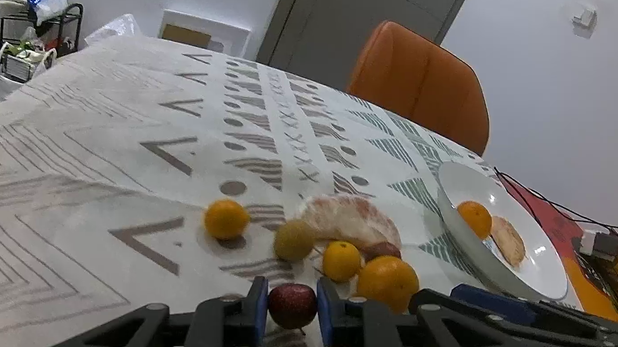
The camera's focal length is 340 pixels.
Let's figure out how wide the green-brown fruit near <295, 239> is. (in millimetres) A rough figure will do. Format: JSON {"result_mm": 27}
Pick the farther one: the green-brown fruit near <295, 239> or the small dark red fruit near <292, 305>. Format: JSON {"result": "green-brown fruit"}
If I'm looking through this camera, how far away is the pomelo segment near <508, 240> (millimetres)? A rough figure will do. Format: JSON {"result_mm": 325}
